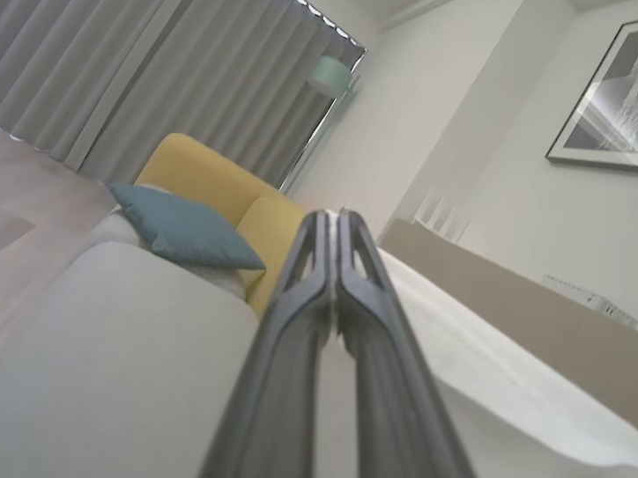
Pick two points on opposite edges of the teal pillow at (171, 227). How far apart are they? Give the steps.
Physical size ≈ 52.8 cm
Edges: (121, 209), (261, 260)
Apparent size = √((261 - 121)² + (260 - 209)²) = 149 px
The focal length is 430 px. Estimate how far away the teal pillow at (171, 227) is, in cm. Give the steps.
Distance = focal length · physical size / apparent size = 430 · 52.8 / 149 = 152.4 cm
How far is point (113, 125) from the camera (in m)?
3.19
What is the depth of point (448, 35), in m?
2.37
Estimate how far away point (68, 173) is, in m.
2.91
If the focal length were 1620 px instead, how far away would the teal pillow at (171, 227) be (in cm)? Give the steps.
Distance = focal length · physical size / apparent size = 1620 · 52.8 / 149 = 574.1 cm
